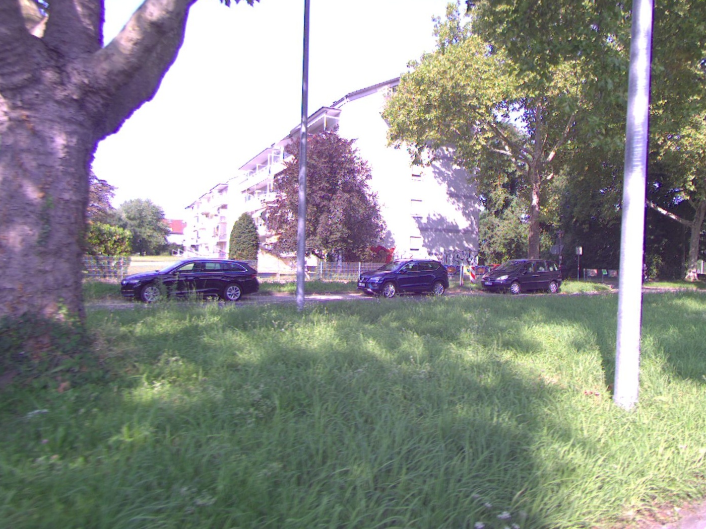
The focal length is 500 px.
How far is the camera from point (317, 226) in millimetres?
28420

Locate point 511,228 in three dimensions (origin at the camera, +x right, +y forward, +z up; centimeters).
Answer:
(1820, 5564, 399)

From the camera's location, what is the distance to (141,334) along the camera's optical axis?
693cm

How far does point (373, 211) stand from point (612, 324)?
29.6 meters

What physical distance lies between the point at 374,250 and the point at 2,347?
33.1 meters

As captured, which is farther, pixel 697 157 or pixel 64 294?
pixel 697 157

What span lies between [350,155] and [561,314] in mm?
21850

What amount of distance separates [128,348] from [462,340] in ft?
13.5

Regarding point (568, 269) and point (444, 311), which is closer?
point (444, 311)

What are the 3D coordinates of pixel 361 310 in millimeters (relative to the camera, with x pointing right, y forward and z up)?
(167, 9742, -865)

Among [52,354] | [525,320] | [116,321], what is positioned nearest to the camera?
[52,354]

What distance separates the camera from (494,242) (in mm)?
57891

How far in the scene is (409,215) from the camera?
38.1 m

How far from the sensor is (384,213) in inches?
1463

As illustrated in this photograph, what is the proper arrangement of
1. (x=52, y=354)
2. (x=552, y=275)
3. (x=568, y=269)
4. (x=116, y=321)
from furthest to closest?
(x=568, y=269) → (x=552, y=275) → (x=116, y=321) → (x=52, y=354)

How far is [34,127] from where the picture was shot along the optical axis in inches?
166

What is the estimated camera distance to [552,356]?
5.81 metres

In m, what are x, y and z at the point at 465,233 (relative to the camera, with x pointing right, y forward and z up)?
(9.34, 40.32, 2.48)

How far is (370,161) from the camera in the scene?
120 ft

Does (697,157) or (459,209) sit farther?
(459,209)

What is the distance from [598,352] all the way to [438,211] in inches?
1329

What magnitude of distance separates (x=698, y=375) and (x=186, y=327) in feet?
20.5

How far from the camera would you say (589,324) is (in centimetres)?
767
